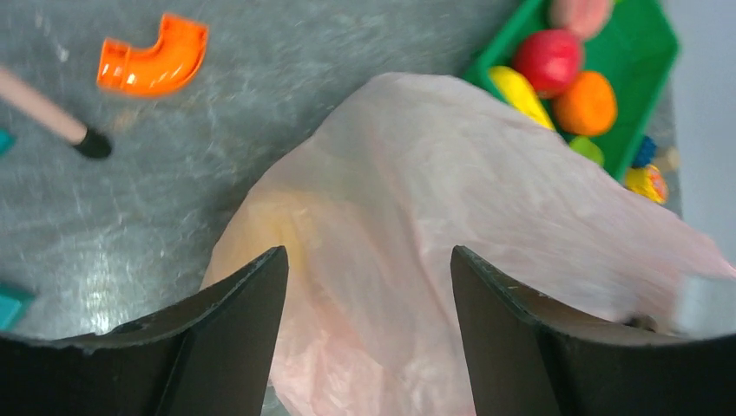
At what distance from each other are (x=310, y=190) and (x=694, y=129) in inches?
29.30

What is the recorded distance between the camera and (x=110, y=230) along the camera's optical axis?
0.270 metres

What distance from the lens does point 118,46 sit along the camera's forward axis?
0.264m

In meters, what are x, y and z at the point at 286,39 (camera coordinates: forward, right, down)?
(0.341, -0.080, -0.155)

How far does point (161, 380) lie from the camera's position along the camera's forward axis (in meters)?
0.061

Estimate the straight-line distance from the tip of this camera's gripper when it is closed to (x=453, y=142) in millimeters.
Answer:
148

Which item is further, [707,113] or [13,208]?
[707,113]

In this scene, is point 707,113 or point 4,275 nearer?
point 4,275

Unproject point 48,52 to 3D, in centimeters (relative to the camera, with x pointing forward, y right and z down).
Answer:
(25.9, -22.7, -11.0)

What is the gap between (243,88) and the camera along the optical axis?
0.320 m

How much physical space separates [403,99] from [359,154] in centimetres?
5.8

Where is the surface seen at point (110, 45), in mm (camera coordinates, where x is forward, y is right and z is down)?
(262, -186, -116)

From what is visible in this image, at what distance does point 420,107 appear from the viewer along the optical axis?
28.5 cm

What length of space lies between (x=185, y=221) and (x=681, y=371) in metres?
0.311

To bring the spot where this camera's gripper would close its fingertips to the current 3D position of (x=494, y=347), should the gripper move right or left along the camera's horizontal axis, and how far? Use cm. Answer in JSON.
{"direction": "right", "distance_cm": 3.4}

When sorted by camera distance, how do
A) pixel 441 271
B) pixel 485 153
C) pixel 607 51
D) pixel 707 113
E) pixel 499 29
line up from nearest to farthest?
pixel 441 271, pixel 485 153, pixel 499 29, pixel 607 51, pixel 707 113

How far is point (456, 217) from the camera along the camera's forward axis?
237mm

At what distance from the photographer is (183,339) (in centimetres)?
6.9

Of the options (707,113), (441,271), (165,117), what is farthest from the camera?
(707,113)

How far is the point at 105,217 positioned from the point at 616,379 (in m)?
0.316

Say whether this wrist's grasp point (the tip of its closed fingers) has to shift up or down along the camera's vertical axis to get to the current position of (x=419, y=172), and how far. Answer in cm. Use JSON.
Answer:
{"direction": "up", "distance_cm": 4.3}

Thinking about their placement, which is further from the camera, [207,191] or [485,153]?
[207,191]

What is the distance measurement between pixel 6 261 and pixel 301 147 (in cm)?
20.9

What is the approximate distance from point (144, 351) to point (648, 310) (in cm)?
24.1

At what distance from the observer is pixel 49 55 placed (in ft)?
0.852

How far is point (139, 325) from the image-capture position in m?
0.078

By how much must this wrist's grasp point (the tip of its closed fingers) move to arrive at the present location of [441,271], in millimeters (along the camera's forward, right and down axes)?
(68, 41, 18)
